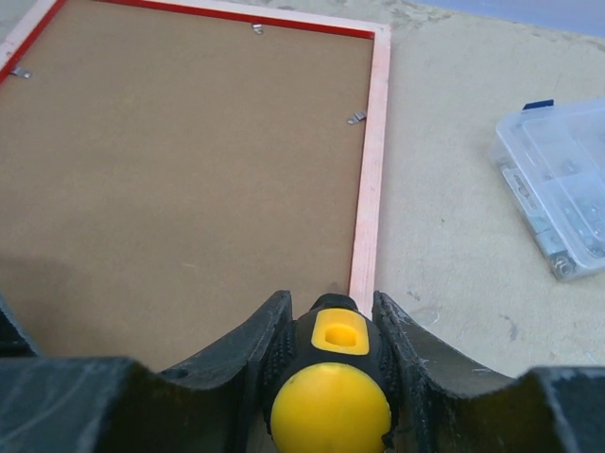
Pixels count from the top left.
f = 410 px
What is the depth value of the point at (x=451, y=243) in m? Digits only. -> 0.298
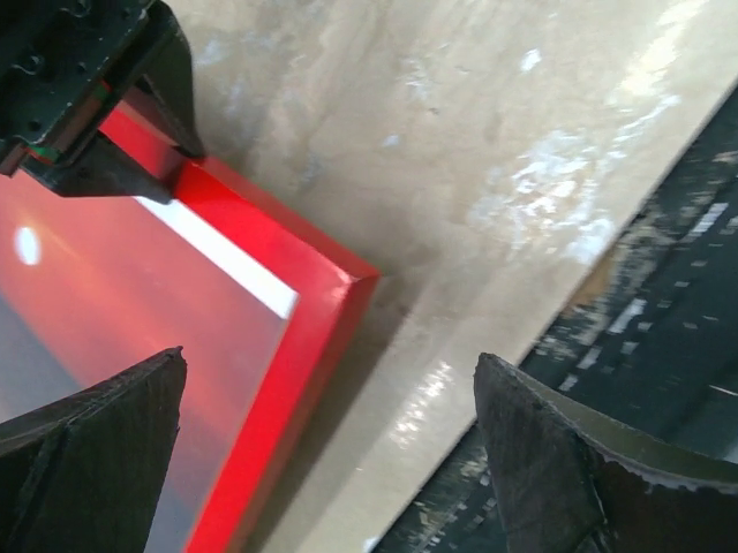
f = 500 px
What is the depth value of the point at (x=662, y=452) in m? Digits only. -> 0.080
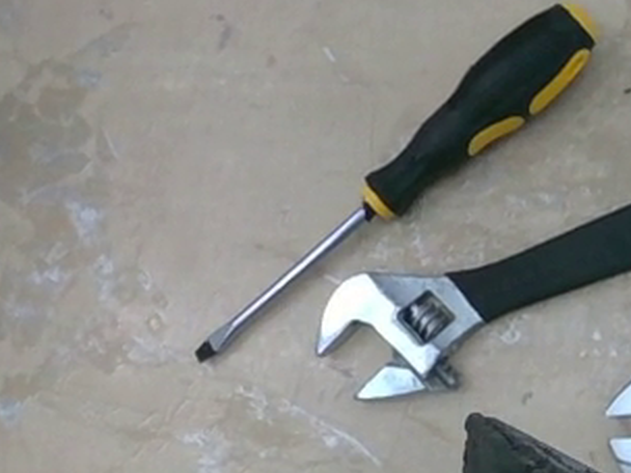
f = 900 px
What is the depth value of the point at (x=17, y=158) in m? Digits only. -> 0.448
